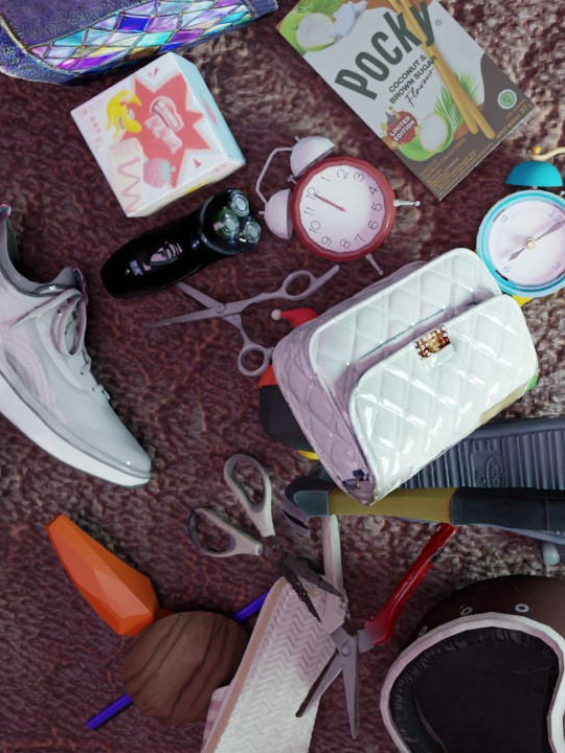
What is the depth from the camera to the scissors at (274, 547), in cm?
80.9
